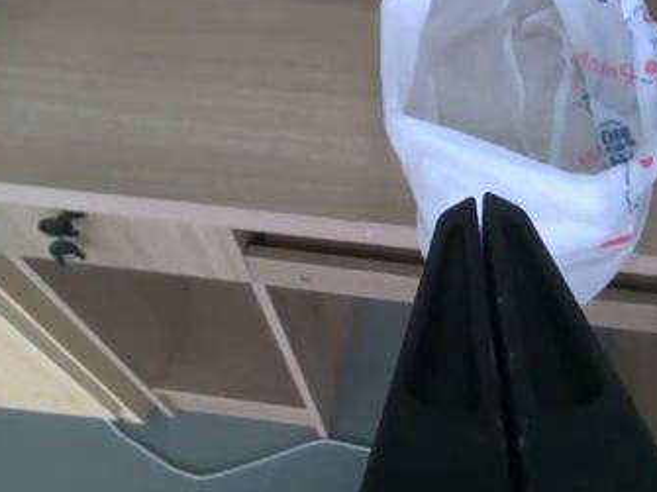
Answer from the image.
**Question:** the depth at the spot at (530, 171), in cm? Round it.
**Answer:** That's 38 cm.

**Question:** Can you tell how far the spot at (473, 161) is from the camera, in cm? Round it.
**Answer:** It's about 40 cm away.

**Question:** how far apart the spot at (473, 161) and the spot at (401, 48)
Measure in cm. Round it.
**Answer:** I get 16 cm.

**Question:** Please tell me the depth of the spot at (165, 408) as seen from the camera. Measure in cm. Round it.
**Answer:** 112 cm.

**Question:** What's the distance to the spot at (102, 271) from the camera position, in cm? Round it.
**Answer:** About 88 cm from the camera.

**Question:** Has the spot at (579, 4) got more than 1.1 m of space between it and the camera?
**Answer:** nope

